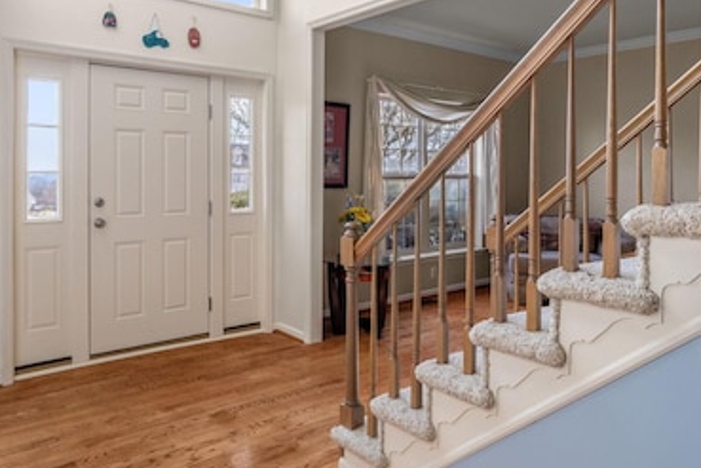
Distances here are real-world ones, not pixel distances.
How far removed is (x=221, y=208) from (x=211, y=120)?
0.64 m

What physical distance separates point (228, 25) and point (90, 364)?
8.06 feet

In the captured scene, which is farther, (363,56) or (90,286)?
(363,56)

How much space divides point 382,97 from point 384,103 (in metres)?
0.08

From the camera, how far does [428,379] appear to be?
204 cm

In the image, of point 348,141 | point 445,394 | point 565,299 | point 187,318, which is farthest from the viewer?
point 348,141

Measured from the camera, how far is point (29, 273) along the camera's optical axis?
3.15 m

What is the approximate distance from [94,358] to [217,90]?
1.99 m

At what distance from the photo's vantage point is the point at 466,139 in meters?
1.87

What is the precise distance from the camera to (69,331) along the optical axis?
132 inches

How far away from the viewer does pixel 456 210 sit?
593 centimetres

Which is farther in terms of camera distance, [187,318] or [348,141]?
[348,141]

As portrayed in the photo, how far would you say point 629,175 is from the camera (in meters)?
5.74

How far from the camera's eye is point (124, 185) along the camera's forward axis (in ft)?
11.4

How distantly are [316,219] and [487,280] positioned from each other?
2.64 metres

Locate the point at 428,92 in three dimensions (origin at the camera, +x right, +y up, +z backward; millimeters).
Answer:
(721, 1381, -5340)

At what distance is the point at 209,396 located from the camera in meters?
3.09

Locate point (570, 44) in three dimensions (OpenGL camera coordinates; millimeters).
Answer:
(628, 557, -1652)

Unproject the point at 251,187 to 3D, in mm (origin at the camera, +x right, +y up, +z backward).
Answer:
(-768, 363, -4118)

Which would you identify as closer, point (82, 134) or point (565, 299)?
point (565, 299)

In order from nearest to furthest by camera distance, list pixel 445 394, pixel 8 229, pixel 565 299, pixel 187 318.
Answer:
pixel 565 299 < pixel 445 394 < pixel 8 229 < pixel 187 318

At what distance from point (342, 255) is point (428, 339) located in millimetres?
1946

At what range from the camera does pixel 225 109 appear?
386cm
